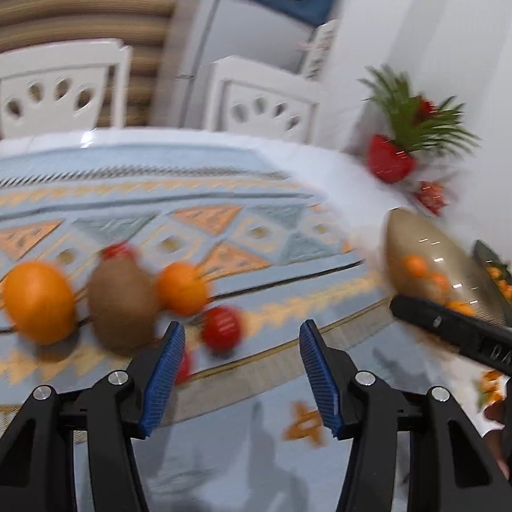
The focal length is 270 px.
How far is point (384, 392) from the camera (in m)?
0.065
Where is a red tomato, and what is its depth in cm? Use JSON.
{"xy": [220, 334], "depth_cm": 17.9}
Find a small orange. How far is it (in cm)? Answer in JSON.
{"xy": [38, 296], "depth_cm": 12.6}
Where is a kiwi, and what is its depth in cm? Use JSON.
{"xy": [121, 293], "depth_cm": 15.4}
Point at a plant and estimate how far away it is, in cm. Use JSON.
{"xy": [421, 125], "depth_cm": 52.6}
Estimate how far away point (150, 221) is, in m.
0.260
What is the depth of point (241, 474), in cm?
13.3
